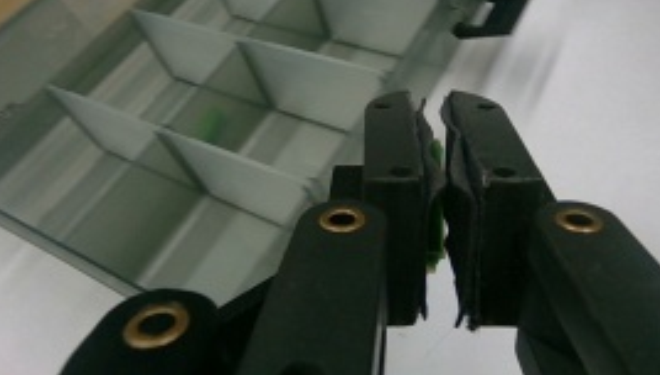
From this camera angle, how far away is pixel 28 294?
0.220 meters

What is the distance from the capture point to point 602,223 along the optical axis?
71 millimetres

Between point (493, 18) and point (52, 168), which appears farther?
point (52, 168)

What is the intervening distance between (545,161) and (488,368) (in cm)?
8.2

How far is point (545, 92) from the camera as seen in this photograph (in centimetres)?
21.6

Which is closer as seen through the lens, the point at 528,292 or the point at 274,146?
the point at 528,292

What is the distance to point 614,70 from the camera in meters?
0.214

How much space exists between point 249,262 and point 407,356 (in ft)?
0.223

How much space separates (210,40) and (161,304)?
0.177 metres

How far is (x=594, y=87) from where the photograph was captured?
0.212 m

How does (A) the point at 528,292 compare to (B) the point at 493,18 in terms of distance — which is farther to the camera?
(B) the point at 493,18

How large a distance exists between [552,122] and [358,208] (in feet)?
0.520

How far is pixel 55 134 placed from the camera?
0.775 feet

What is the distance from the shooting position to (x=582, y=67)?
0.718 feet

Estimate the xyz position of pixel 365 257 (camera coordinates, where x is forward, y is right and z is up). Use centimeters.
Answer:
(6.8, 0.5, -0.9)

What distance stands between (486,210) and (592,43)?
18.8 centimetres

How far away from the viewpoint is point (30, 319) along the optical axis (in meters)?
0.214

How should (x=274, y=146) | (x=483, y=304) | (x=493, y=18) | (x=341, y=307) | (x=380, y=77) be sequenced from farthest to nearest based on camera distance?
1. (x=274, y=146)
2. (x=493, y=18)
3. (x=380, y=77)
4. (x=483, y=304)
5. (x=341, y=307)

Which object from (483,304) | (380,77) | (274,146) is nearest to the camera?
(483,304)

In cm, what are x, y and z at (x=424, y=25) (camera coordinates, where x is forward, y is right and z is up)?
(19.2, 3.5, 6.0)

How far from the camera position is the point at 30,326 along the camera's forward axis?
0.212m

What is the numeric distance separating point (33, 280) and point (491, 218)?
0.668ft

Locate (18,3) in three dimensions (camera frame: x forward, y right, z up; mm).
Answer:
(340, -186, 111)
